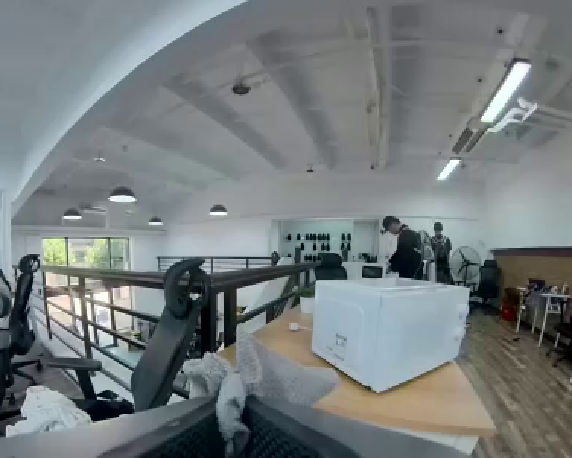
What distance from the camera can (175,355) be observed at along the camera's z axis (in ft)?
1.410

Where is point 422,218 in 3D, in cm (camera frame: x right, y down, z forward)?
(367.0, -40.0, 610.5)

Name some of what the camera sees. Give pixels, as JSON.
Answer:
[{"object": "grey cloth", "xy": [263, 368]}]

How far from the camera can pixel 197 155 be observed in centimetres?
543.2

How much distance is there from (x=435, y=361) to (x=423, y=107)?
14.323 feet

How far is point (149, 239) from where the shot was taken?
21.763ft

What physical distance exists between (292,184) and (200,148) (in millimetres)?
2917

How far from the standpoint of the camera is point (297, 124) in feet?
16.236

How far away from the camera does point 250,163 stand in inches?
258.81

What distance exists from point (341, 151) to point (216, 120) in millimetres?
3289

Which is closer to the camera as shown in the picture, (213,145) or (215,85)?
(215,85)

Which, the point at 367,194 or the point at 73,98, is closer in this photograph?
the point at 73,98

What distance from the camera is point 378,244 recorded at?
22.883ft

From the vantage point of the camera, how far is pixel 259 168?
691.3 centimetres

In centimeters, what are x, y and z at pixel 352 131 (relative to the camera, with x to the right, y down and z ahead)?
(146.1, -213.8, 511.1)

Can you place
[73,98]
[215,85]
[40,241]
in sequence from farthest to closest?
[40,241], [215,85], [73,98]

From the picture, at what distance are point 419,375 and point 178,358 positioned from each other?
68.0cm

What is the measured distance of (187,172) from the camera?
6.406 meters
